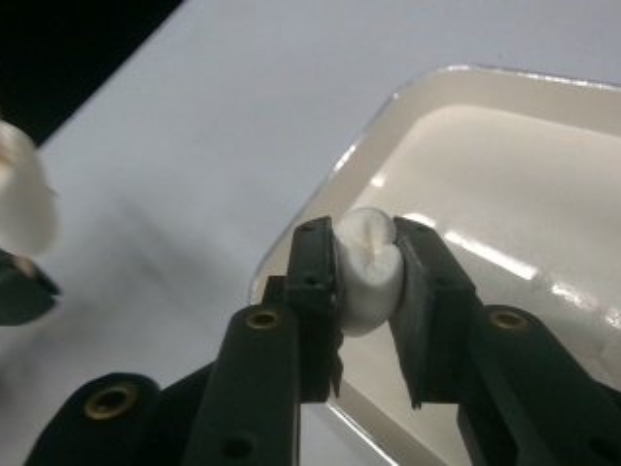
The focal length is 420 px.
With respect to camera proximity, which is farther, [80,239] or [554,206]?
[80,239]

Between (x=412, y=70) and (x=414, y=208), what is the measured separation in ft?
0.302

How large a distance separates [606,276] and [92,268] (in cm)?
27.1

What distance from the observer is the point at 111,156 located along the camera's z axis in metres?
0.333

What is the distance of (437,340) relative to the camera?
0.075 m

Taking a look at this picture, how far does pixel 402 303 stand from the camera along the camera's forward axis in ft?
0.302

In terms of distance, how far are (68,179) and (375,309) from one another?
0.335m

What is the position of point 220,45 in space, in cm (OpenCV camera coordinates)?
(-7.4, -15.3, 34.6)

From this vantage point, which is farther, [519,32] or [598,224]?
[519,32]

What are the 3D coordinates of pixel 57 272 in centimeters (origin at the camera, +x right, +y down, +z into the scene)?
(-17.0, 2.7, 28.4)

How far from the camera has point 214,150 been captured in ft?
0.901

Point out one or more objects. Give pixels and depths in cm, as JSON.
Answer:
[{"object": "white tray", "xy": [528, 175], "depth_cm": 16.6}]

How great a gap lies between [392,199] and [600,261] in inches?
3.26

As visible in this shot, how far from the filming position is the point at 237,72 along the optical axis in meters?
0.312

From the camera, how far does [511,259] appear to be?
15.3cm

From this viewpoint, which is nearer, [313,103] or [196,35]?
[313,103]

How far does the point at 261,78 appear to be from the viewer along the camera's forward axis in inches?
11.55

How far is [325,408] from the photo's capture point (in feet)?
0.516
